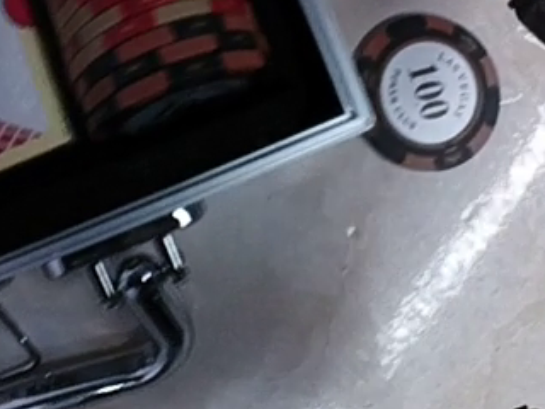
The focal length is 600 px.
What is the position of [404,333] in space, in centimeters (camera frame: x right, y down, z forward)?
(3.5, 3.4, 15.4)

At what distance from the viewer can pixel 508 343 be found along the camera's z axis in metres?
0.157

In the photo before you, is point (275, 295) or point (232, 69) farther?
point (275, 295)

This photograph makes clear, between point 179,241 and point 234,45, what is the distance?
59 millimetres

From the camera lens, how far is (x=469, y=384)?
6.16 inches

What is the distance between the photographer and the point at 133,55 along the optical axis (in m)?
0.100

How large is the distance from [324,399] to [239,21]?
0.099m

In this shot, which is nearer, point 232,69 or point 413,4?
point 232,69

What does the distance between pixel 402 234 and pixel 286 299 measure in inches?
1.32

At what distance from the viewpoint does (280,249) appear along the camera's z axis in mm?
149

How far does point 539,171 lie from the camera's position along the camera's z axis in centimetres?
15.4

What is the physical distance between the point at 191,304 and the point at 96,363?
29mm

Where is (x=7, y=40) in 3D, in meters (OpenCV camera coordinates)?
(-0.056, -0.034, 0.115)

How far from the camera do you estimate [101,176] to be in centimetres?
11.3

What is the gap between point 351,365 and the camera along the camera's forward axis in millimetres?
153

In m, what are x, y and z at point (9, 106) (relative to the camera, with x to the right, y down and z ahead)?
(-0.055, -0.020, 0.116)

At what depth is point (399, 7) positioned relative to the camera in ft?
0.486

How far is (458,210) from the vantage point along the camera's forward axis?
15.3cm

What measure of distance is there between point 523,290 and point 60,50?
0.133 meters

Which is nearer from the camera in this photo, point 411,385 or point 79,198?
point 79,198

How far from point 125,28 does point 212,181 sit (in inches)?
1.29
